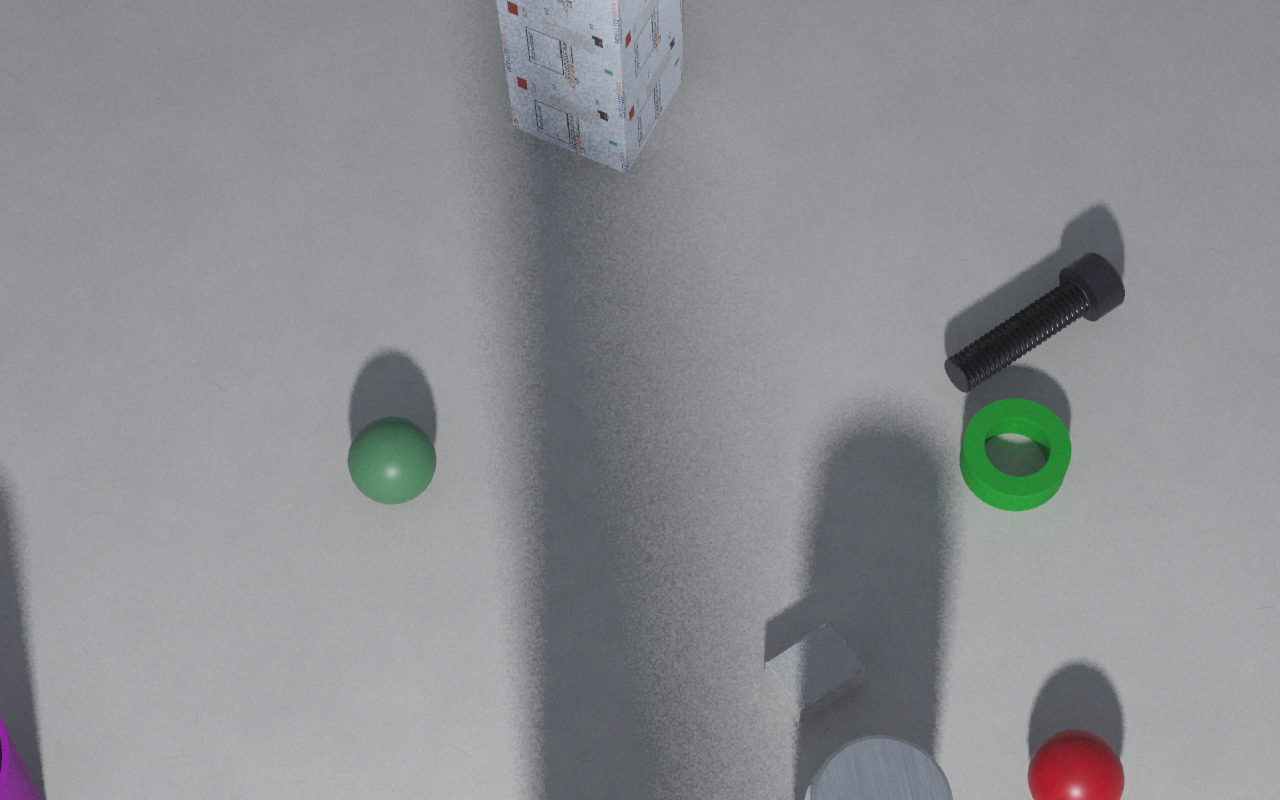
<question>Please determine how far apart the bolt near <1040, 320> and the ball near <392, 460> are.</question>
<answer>approx. 32.6 centimetres</answer>
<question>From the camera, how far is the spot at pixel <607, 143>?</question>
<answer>approx. 113.4 centimetres</answer>
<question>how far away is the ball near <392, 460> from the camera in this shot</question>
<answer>approx. 104.0 centimetres</answer>
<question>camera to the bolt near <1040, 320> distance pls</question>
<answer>approx. 108.4 centimetres</answer>
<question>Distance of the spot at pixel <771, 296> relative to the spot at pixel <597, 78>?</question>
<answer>approx. 14.3 centimetres</answer>
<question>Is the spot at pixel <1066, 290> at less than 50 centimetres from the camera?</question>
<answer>nope</answer>
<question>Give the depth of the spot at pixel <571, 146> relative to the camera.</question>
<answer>approx. 115.5 centimetres</answer>
